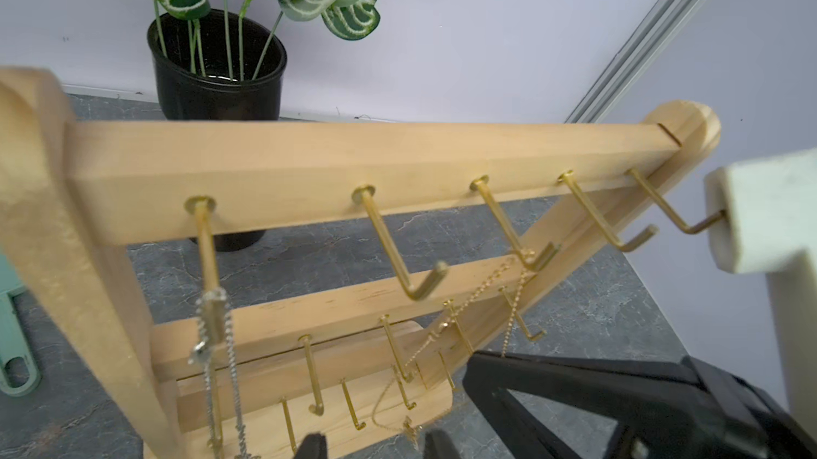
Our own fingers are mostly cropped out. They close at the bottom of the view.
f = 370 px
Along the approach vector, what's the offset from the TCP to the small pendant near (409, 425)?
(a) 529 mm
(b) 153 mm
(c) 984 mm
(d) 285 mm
b
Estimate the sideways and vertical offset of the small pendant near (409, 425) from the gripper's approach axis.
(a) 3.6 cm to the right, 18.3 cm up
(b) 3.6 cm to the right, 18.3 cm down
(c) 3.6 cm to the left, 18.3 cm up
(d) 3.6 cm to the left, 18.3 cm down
b
